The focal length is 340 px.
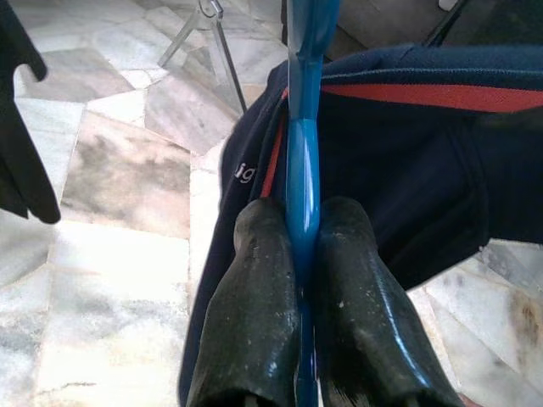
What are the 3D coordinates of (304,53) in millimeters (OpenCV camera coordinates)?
(8, -37, 85)

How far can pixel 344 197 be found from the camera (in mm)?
92

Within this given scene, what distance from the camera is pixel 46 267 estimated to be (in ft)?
2.357

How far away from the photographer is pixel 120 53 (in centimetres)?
113.8

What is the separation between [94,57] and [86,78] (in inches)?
4.27

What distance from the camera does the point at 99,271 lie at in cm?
74.3

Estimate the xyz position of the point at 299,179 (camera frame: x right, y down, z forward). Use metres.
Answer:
(0.007, -0.006, 0.089)

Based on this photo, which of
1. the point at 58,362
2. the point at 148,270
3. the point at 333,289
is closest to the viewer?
the point at 333,289

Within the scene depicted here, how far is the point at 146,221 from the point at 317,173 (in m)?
0.809

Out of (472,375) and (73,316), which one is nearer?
(73,316)

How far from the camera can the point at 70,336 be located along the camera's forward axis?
2.173 ft

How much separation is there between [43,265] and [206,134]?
0.547 metres

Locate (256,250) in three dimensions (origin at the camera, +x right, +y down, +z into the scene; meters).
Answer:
(-0.003, 0.009, 0.068)

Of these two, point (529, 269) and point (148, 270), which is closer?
point (148, 270)

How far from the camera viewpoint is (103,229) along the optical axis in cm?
79.7

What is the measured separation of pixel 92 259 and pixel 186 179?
30.7 centimetres

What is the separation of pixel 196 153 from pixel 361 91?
91.1 centimetres

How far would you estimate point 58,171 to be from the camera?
2.783 ft

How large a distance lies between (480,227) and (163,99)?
1.068 metres

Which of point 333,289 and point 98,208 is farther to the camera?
point 98,208

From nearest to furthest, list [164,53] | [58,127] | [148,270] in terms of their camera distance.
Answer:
1. [148,270]
2. [58,127]
3. [164,53]

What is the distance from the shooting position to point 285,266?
2.58 inches

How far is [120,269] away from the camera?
2.481 feet
